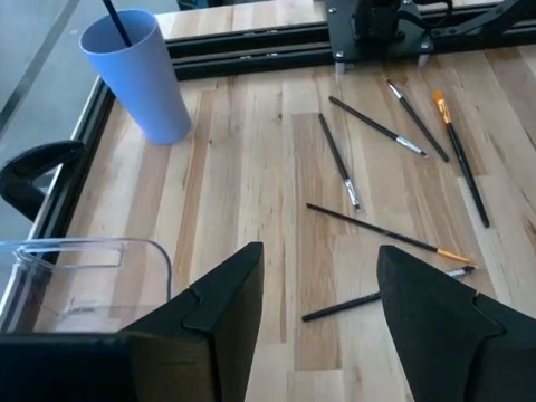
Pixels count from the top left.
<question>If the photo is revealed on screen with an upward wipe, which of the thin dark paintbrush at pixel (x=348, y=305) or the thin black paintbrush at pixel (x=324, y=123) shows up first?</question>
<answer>The thin dark paintbrush</answer>
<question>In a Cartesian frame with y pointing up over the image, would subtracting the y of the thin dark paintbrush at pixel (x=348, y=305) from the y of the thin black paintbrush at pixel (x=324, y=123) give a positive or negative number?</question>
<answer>Positive</answer>
